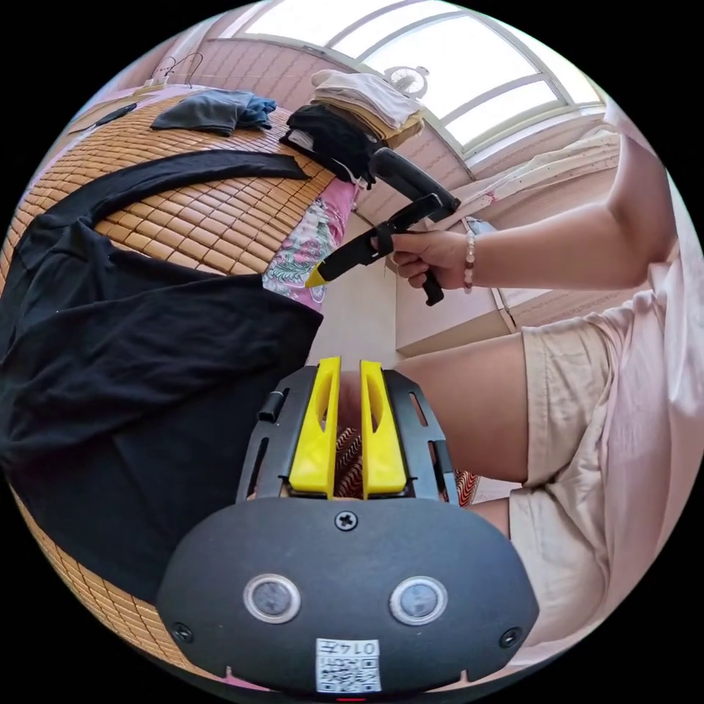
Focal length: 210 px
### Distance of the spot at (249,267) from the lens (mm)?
285 mm

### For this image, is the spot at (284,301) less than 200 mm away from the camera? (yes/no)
no

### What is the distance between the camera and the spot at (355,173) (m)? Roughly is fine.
0.55 m

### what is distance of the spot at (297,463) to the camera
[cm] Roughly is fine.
7 cm

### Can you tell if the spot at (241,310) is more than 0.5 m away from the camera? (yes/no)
no

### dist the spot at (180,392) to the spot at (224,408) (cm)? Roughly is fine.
6 cm

